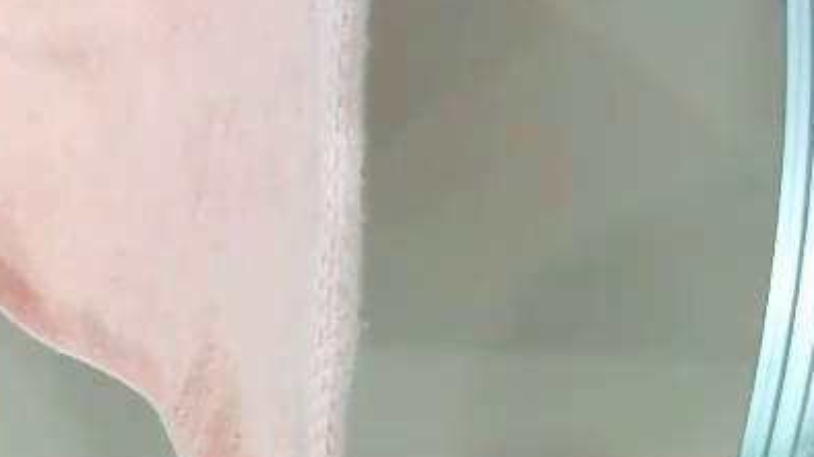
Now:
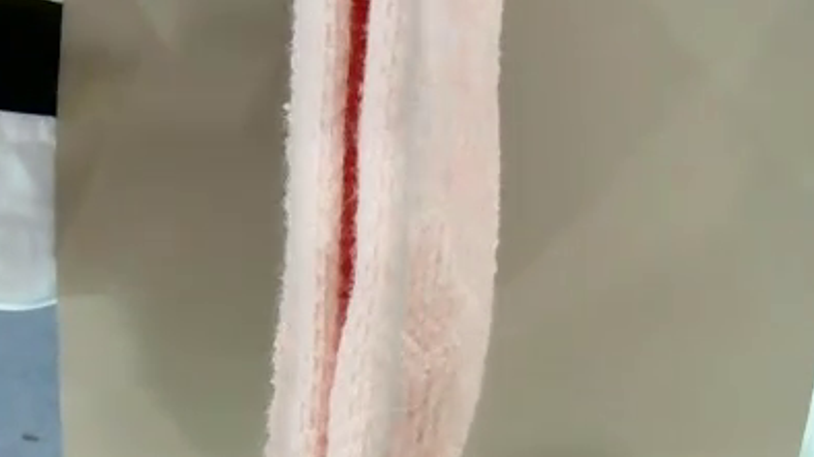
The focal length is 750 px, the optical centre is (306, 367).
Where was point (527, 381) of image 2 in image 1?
[449, 362]
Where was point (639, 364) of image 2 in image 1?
[565, 343]
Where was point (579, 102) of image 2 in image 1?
[496, 73]
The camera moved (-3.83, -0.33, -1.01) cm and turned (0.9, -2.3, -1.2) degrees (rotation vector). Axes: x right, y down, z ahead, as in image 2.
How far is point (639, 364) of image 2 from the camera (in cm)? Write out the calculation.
In image 1: (565, 343)
Lens distortion: too large to triangulate
Depth by eye ≈ 49.2 cm
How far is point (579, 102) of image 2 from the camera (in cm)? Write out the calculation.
In image 1: (496, 73)
Lens distortion: too large to triangulate
Depth by eye ≈ 46.2 cm
